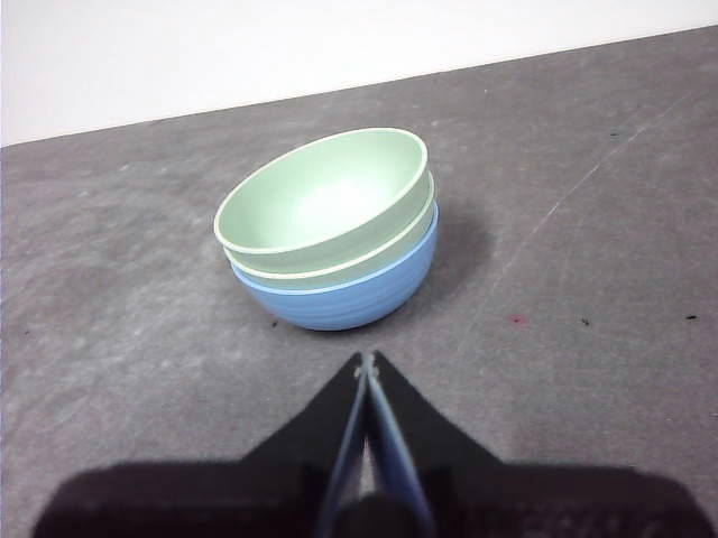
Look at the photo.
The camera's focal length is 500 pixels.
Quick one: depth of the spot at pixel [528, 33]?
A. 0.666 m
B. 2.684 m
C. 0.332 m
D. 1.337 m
A
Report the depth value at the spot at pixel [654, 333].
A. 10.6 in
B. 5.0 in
A
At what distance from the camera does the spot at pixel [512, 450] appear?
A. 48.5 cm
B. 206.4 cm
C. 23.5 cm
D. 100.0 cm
C
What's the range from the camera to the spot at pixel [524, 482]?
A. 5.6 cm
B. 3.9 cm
A
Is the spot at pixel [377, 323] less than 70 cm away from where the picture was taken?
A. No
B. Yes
B
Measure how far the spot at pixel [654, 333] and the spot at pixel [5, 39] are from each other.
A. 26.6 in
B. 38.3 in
B
